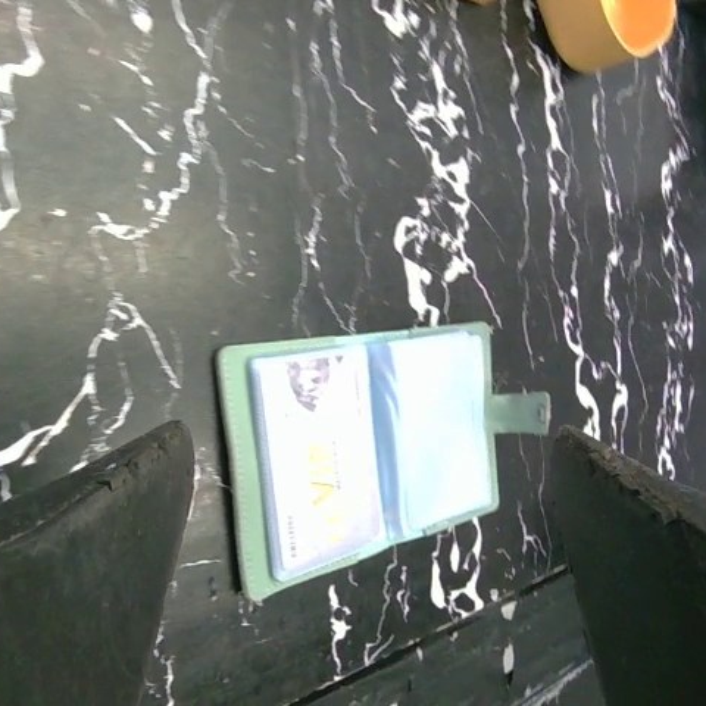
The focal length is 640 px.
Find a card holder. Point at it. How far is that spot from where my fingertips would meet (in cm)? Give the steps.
Where the fingertips would meet: pixel (369, 435), depth ≈ 14.9 cm
Card holder: pixel (366, 418), depth ≈ 29.1 cm
Ahead = object depth - fingertip depth = 29.1 - 14.9 = 14.2 cm
Right of the fingertips ≈ -0.3 cm
Down from the fingertips ≈ 0.9 cm
Total distance = √(ahead² + right² + down²) = √(14.2² + (-0.3)² + 0.9²) = 14.2 cm
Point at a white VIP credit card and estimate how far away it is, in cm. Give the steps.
Pixel: (311, 386)
Edges: (308, 354), (329, 562)
Size in the image = √((329 - 308)² + (562 - 354)²) = 209 px
True size ≈ 9.1 cm
Depth = focal length · true size / size in the image = 640 · 9.1 / 209 = 27.9 cm
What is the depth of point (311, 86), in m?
0.287
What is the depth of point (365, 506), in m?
0.290
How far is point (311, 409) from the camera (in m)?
0.273
